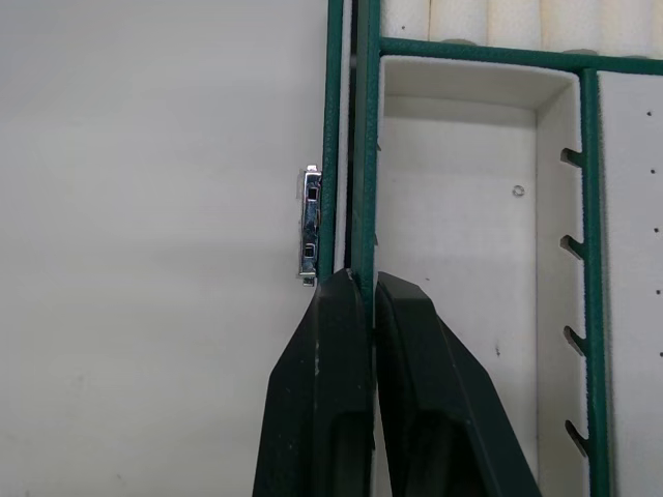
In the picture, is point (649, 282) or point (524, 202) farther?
point (524, 202)

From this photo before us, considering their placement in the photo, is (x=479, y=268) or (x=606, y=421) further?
(x=479, y=268)

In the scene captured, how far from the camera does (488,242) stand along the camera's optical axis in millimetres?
122

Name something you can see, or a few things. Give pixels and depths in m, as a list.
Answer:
- metal clasp (309, 226): 0.108 m

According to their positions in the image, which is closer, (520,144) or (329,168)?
(329,168)

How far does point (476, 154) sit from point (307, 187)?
56 mm

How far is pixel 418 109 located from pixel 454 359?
0.272 ft

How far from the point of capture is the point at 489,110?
0.124m

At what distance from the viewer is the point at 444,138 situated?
0.407ft

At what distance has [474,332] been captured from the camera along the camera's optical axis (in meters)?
0.119

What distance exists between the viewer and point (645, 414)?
0.315 ft

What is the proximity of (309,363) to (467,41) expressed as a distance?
93 mm

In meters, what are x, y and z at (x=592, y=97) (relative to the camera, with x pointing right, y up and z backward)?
(0.071, 0.041, -0.107)

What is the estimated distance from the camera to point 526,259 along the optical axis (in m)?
0.122

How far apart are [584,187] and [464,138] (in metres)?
0.037

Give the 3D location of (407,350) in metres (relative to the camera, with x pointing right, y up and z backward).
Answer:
(0.013, -0.017, -0.067)

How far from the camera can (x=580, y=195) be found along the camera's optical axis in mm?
106

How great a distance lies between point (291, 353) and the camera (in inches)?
2.77
